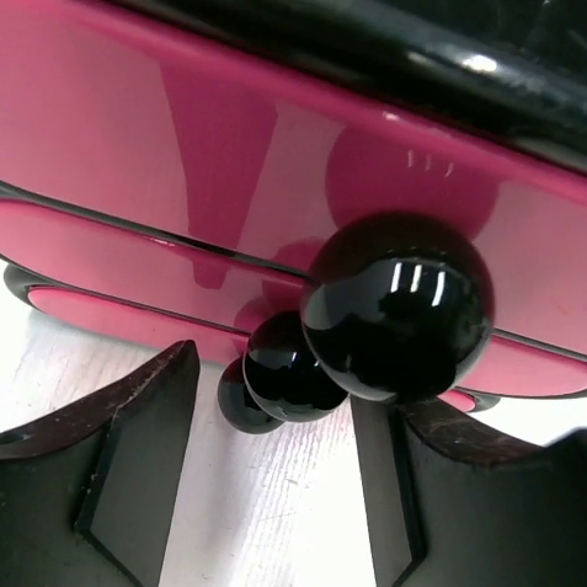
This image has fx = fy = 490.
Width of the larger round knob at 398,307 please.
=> 2.9 cm
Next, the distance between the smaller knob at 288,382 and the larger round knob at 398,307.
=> 6.0 cm
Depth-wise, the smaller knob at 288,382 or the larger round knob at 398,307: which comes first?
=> The larger round knob
